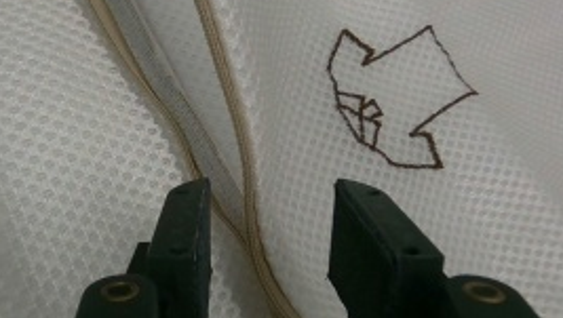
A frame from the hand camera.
(1) what's the real distance point [192, 74] to point [188, 234]
Roughly is fine. Write numbers in words.
Solution: Seventy-nine millimetres
(2) What's the range from the camera to point [530, 196]? Roughly is fine. Write numbers in words.
Solution: One hundred eighty millimetres
(3) Let me check the distance from point [45, 156] to point [247, 251]. Roughly is fine. Write numbers in words.
Solution: Sixty-three millimetres
(4) How far is point [188, 234] from me, looking through this camera? Roughly is fine. Write numbers in words.
Solution: Seventy-five millimetres
